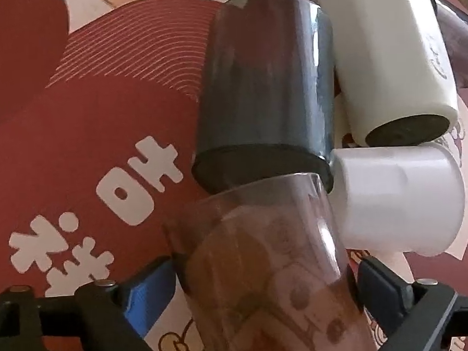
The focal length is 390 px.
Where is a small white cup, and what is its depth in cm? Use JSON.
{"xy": [401, 203], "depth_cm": 17.6}
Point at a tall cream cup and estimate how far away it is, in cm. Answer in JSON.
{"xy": [385, 31], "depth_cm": 20.5}
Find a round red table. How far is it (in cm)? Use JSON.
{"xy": [9, 141], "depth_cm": 16.0}
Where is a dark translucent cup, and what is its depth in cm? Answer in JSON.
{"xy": [464, 48], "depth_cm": 27.1}
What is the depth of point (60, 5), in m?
0.200
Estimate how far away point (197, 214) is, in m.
0.124
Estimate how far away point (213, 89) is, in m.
0.166
